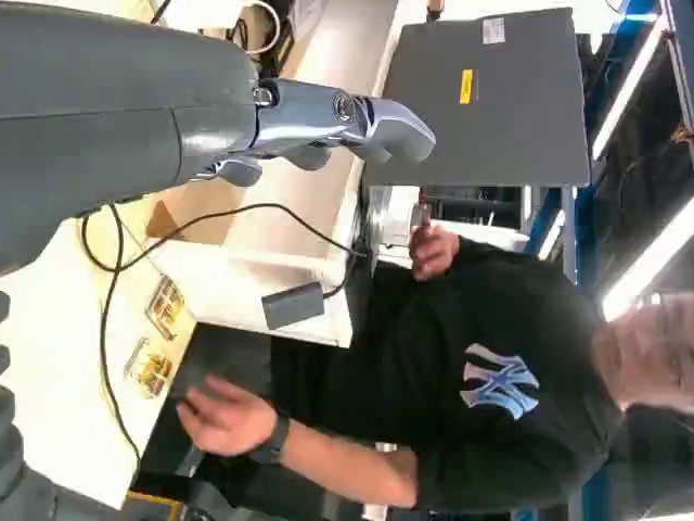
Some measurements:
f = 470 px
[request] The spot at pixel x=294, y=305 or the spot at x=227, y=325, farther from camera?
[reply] The spot at x=227, y=325.
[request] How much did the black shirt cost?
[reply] Can't tell from the photo.
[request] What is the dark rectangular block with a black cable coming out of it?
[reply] It looks like a power adapter.
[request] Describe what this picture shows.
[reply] A sideways view shows a grey robotic hand over a light-coloured work surface with cables and small items on it, and a person in a black shirt close by.
